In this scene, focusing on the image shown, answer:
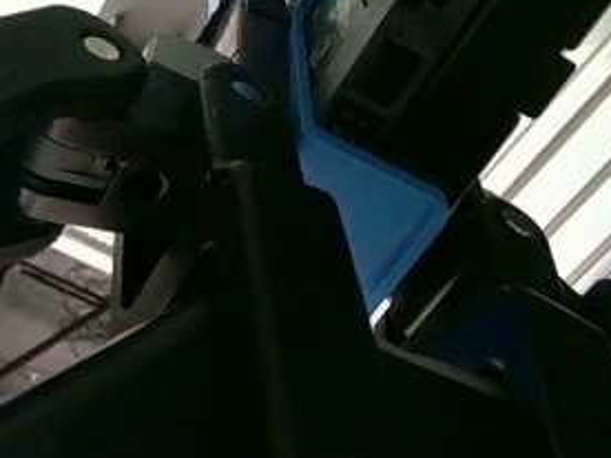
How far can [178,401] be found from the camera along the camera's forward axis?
7.5 centimetres

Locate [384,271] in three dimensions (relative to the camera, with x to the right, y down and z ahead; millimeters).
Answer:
(11, 6, 131)

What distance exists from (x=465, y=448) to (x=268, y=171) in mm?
35

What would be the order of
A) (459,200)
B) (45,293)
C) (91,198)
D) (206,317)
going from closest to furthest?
(206,317) < (91,198) < (459,200) < (45,293)

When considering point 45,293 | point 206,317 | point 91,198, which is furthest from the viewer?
point 45,293

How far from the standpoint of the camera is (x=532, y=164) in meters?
0.538

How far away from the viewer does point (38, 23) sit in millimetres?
103

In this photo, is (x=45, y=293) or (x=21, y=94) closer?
(x=21, y=94)

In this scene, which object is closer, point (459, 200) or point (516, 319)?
point (516, 319)

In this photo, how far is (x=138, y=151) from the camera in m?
0.108

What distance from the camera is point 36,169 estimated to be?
0.344ft

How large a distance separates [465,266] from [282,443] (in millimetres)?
60

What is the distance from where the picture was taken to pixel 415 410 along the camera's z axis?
0.086 metres

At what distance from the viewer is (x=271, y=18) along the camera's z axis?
14.8 centimetres

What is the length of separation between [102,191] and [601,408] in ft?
0.203

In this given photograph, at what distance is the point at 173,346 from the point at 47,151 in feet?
0.121

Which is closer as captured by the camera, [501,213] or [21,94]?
[21,94]

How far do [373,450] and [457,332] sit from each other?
1.85 inches

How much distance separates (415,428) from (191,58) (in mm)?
68

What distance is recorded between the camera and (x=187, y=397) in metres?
0.076

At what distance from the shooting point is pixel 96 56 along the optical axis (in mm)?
105

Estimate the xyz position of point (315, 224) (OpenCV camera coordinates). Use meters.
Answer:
(0.001, -0.001, 0.093)

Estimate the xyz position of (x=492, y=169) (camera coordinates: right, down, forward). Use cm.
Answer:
(11.3, -3.7, 53.7)
